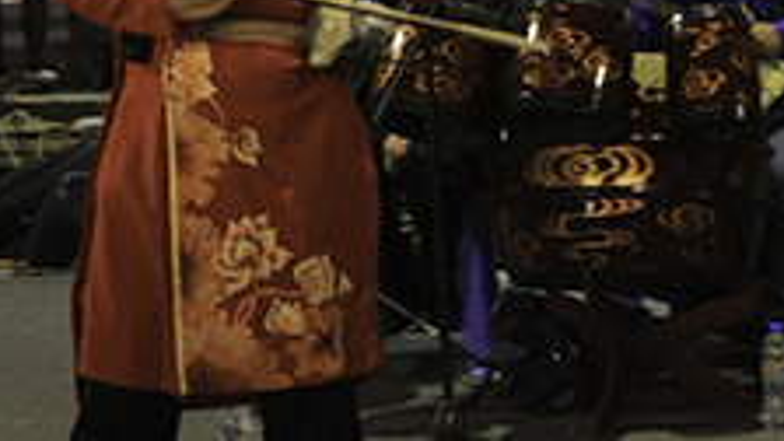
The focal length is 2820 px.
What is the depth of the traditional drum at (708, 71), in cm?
718.8
